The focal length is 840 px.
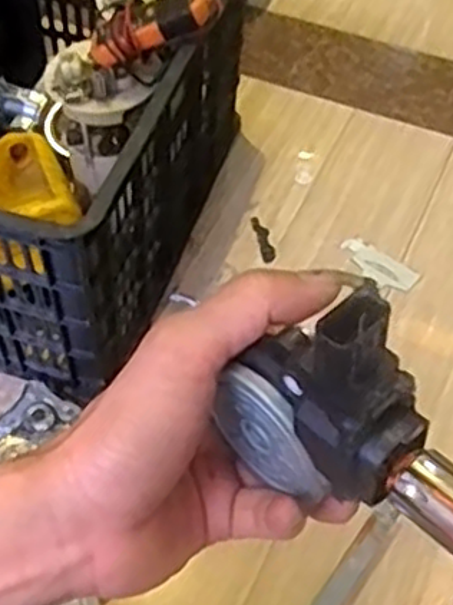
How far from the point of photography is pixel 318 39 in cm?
125.3

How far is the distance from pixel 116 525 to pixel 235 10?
2.517ft

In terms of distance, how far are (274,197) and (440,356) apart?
292 mm

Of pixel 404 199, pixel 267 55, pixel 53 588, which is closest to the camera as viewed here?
pixel 53 588

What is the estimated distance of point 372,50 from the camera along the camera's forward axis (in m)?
1.249

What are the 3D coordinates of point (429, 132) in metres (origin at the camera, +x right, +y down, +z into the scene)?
(0.261, -0.219, 1.151)

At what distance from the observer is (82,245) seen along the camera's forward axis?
0.693 meters

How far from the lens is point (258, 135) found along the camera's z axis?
44.79 inches

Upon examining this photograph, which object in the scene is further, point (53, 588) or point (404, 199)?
point (404, 199)

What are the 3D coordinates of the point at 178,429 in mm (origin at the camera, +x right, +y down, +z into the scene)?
(-16, 43, 279)

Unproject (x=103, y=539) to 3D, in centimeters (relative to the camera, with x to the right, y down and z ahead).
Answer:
(-4.2, 8.1, 28.0)

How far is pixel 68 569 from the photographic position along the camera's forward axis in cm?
27.9

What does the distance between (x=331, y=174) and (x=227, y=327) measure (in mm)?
850

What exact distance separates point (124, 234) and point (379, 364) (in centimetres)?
54.8

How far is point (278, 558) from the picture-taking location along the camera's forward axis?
2.606 feet

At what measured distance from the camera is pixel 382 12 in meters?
1.303

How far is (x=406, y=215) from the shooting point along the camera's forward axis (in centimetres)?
106.2

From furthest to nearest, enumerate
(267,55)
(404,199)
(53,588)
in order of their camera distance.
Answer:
(267,55) > (404,199) > (53,588)

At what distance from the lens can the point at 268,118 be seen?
1.158 m

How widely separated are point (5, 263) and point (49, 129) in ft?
1.116

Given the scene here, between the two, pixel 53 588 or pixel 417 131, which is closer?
pixel 53 588
